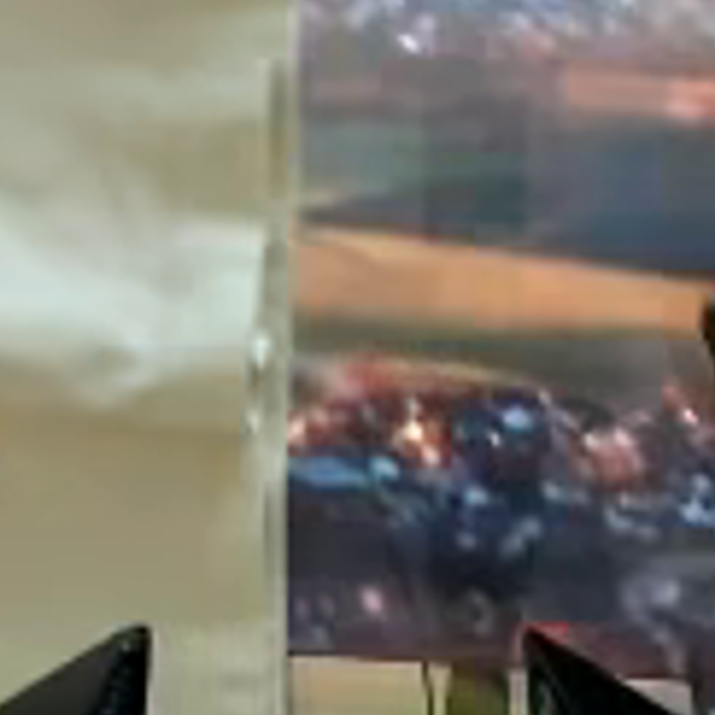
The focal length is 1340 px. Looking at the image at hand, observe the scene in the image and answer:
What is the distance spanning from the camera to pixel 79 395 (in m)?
0.34

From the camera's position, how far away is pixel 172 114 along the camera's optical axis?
1.088ft

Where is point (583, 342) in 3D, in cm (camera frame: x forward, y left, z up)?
(33.8, -5.6, 0.3)

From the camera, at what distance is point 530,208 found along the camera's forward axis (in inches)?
13.11

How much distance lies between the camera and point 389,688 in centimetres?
35.2

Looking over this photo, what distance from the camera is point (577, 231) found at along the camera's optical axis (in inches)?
13.13

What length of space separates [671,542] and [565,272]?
0.244 ft

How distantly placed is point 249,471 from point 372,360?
43 millimetres

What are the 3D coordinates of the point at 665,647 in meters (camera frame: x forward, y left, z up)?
(0.348, -0.080, -0.075)

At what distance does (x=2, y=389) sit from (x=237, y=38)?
0.341ft

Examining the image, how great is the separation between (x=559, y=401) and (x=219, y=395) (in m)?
0.09

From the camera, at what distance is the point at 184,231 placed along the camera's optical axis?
0.34m

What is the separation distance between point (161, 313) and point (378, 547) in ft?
0.27

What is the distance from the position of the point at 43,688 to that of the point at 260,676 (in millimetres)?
215

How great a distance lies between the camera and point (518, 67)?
1.076 ft

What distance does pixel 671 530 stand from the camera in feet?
1.13

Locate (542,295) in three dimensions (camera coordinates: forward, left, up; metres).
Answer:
(0.336, -0.045, 0.015)

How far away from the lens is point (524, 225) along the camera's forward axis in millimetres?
334
